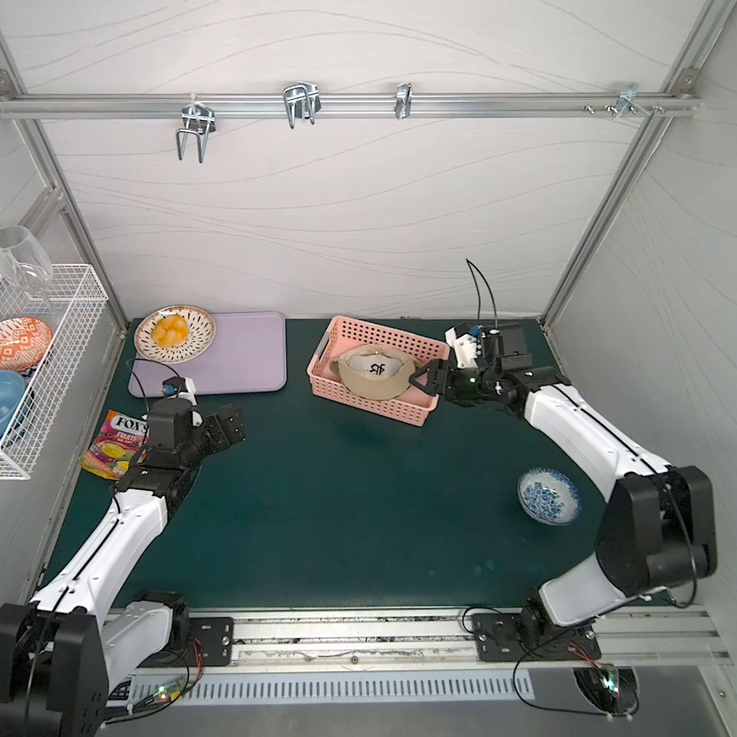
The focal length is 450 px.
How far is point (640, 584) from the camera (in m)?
0.453
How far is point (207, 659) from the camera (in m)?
0.730
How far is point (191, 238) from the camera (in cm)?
105.8
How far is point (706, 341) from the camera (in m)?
0.775
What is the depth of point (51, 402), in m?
0.655
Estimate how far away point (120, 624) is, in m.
0.561
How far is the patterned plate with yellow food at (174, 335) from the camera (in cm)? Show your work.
Edge pixels: (134, 335), (215, 335)
True span ~ 20.6 cm
Span in pixels = 215 - 134 = 81 px
Distance from the camera = focal length * true span / span in pixels = 450 * 20.6 / 81 = 114.4 cm
